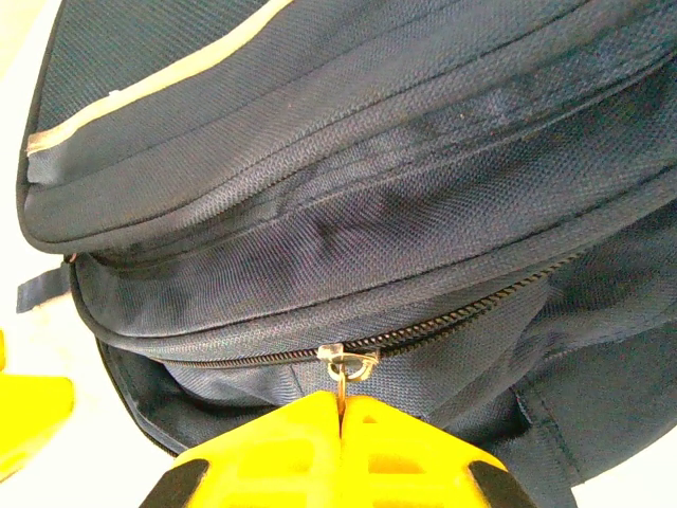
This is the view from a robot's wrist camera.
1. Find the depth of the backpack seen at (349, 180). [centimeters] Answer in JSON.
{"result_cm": 9.9}
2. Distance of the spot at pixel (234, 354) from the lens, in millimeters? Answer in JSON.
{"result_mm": 119}
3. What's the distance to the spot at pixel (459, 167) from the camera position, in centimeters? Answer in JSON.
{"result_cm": 9.1}
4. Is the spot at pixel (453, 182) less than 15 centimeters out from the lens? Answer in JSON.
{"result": true}
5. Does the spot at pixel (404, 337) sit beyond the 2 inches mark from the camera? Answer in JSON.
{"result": true}
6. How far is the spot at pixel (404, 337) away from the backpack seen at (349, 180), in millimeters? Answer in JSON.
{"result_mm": 41}
